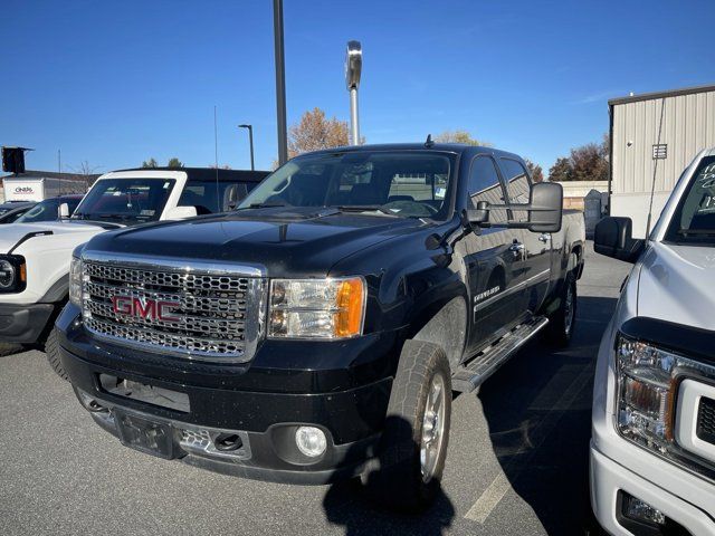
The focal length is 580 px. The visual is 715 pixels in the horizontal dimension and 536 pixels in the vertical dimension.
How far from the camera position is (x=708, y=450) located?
1752mm

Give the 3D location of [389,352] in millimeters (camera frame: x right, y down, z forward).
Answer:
(139, 368, 2521)

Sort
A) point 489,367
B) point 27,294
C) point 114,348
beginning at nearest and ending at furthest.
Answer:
point 114,348
point 489,367
point 27,294

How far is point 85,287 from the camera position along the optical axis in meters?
3.01

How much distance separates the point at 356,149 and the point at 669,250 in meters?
2.41

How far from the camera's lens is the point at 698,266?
2.44 m

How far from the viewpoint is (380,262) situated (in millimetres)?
2621

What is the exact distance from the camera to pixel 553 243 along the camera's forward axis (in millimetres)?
5492

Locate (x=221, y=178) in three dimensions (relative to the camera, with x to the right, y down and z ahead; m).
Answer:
(-1.80, -1.19, 7.66)

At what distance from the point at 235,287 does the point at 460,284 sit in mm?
1374

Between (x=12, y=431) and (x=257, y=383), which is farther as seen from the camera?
(x=12, y=431)

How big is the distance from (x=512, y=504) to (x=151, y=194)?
5.39 meters

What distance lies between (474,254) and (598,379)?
1.45 m

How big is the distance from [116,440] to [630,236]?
3443mm

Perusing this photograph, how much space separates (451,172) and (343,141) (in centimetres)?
4367

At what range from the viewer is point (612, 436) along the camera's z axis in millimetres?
1978

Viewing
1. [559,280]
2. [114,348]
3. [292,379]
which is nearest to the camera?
[292,379]

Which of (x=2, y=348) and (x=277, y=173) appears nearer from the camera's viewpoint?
(x=277, y=173)

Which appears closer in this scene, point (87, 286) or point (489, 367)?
point (87, 286)

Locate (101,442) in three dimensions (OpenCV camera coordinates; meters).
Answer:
(-1.64, 1.12, 3.70)

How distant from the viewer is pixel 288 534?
269cm

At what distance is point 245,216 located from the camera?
353 centimetres

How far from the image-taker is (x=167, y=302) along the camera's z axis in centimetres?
258
